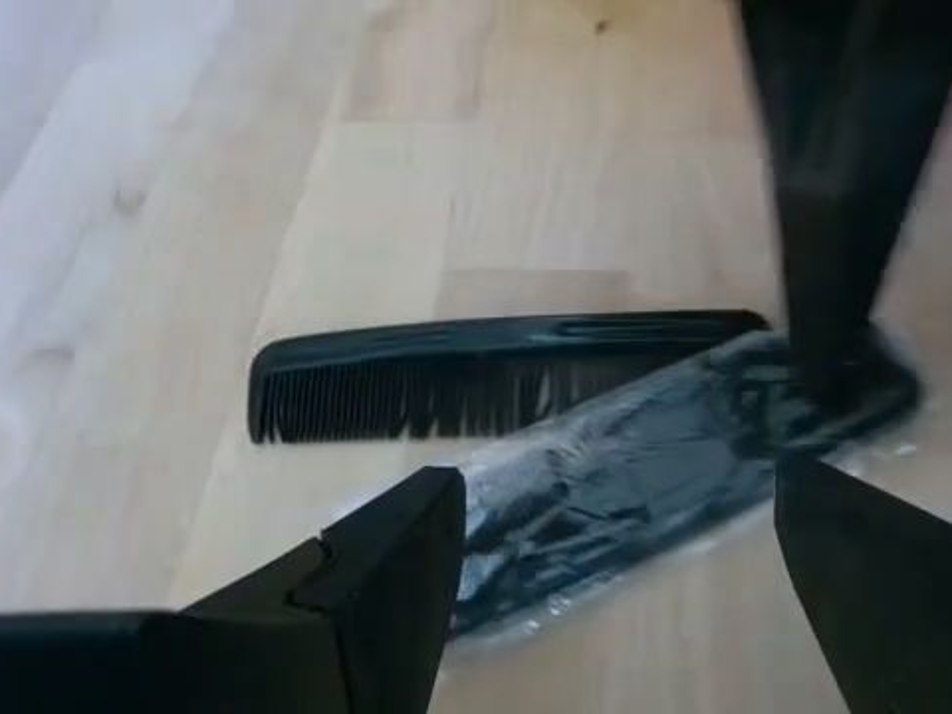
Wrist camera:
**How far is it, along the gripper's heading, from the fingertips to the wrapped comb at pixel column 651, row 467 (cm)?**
2.8

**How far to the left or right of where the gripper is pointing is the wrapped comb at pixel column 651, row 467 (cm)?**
1.0 right

